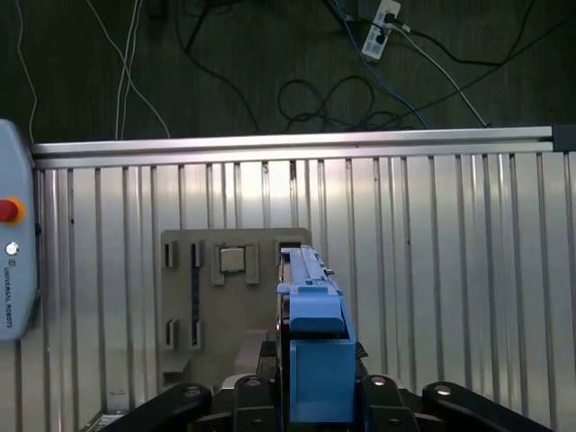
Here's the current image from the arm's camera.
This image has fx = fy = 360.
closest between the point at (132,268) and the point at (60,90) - the point at (132,268)
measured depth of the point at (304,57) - 1.4 m
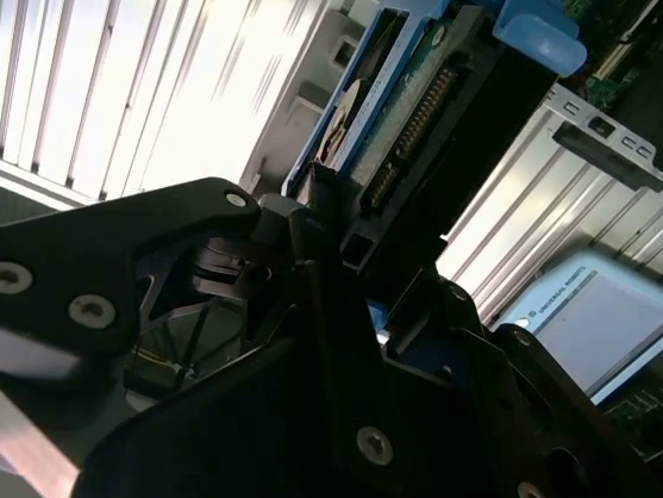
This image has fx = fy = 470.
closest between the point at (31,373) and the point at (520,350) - the point at (31,373)
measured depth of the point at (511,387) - 0.1 m
